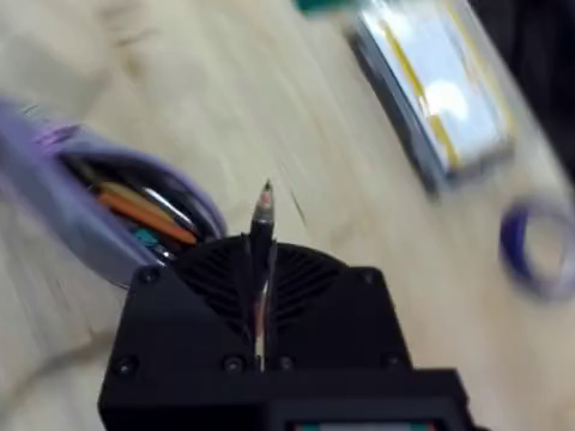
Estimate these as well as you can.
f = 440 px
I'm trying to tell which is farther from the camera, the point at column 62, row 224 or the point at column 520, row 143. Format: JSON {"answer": "point at column 520, row 143"}
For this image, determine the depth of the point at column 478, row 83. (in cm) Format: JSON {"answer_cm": 47.4}
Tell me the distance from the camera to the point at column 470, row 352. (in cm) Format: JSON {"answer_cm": 45.6}
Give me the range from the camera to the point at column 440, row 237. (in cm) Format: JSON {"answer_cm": 47.0}
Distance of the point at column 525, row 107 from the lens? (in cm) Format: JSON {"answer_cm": 53.3}
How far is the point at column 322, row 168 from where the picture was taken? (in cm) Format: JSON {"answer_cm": 44.2}
